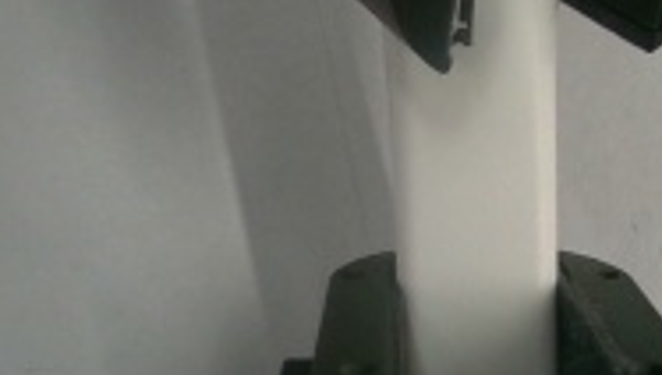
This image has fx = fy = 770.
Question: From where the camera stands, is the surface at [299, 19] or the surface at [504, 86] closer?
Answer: Closer: the surface at [504, 86]

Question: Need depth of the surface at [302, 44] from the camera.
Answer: Maybe 0.137 meters.

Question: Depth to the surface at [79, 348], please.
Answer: 0.109 meters, roughly.

